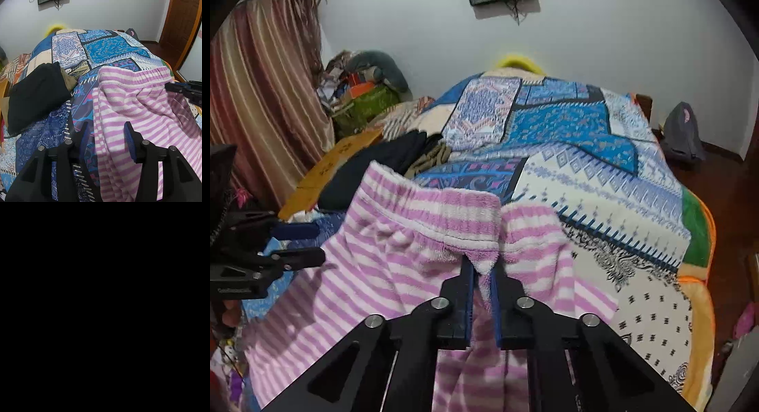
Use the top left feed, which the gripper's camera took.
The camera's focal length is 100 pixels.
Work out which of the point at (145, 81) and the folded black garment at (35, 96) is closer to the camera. It looks like the point at (145, 81) is nearer.
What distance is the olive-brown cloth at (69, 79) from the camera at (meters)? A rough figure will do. I'd say 0.26 m.
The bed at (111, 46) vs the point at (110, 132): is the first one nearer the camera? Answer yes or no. No.
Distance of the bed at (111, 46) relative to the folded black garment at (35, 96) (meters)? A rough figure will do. Looks like 0.38 m.
